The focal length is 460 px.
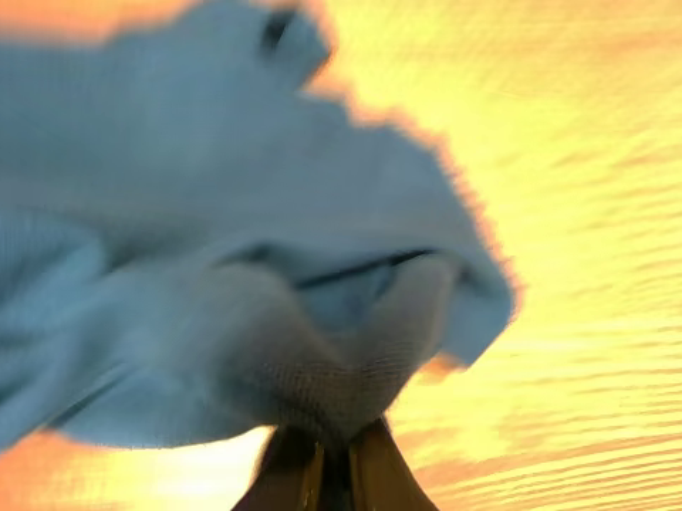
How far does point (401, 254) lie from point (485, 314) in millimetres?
68

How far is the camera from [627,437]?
0.291m

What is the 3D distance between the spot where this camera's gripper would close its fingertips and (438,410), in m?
0.216

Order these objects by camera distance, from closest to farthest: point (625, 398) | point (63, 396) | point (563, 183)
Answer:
point (63, 396), point (625, 398), point (563, 183)

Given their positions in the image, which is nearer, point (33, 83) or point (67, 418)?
point (67, 418)

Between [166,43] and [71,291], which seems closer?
[71,291]

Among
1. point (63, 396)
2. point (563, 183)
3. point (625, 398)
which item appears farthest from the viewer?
point (563, 183)

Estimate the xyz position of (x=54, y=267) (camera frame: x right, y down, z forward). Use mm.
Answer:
(-169, 7, 268)

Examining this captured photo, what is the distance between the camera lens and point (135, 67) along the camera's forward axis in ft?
0.999

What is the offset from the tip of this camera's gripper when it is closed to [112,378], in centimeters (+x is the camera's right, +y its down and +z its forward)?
(-13.3, 3.8, 17.4)

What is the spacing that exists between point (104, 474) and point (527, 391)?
0.269 m

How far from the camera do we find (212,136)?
30.0cm

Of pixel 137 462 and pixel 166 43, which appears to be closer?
pixel 137 462

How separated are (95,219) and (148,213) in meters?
0.031

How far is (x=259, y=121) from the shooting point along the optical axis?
305 mm

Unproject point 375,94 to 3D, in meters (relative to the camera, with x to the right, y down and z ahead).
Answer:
(0.025, -0.116, 0.331)

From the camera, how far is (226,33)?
0.313 metres

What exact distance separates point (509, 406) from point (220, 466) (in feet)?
0.603

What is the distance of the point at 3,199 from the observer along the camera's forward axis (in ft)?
0.900

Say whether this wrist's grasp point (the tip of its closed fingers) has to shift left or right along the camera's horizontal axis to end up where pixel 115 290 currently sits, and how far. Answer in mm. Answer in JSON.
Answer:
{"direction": "left", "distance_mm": 131}

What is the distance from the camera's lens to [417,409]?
0.291 metres

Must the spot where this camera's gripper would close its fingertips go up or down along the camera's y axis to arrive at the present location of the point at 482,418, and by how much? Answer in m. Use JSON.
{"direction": "down", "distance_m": 0.068}

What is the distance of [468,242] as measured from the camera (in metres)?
0.303

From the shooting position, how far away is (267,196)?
0.296 metres

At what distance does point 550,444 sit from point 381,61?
0.932 ft

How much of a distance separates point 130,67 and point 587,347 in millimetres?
355

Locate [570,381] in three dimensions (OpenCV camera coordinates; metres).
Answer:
(0.147, 0.081, 0.297)
